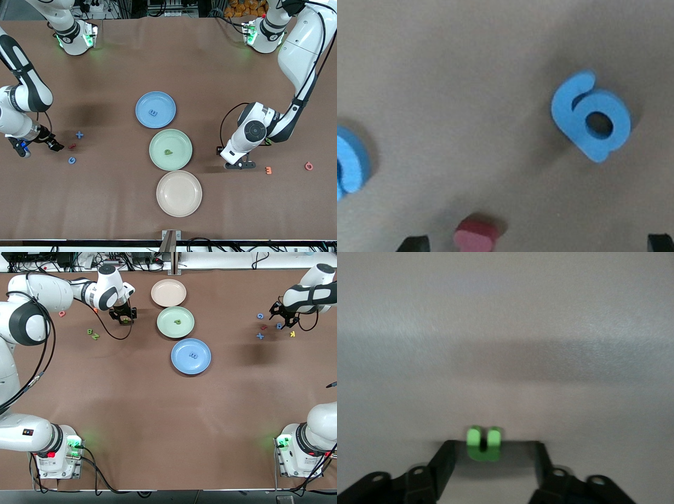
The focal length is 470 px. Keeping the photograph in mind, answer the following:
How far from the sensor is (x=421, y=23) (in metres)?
0.186

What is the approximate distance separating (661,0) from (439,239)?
0.447ft

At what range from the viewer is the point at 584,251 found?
20.2cm

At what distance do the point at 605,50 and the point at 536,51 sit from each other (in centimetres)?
2.7

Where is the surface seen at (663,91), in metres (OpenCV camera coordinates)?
(0.061, -0.013, 0.175)

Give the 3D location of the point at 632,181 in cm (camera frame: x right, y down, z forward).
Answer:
(5.1, 2.2, 18.8)

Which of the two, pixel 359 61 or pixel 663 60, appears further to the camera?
pixel 359 61

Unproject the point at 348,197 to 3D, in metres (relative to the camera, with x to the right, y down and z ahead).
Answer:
(-0.066, 0.030, 0.215)

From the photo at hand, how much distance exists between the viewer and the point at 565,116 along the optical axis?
0.585 feet

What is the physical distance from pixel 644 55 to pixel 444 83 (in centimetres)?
8.0

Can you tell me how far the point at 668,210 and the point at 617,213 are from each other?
0.068ft

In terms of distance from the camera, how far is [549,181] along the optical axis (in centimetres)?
19.5

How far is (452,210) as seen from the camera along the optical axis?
208mm

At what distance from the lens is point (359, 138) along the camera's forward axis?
20.6 cm

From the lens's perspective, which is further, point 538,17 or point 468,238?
point 468,238

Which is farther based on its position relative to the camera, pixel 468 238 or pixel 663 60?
pixel 468 238

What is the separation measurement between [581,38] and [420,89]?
0.068m

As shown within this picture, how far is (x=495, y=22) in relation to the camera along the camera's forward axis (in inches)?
7.08

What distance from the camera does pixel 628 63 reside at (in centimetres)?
17.4

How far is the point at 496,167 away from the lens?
0.649 ft

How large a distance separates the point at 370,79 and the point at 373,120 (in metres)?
0.017
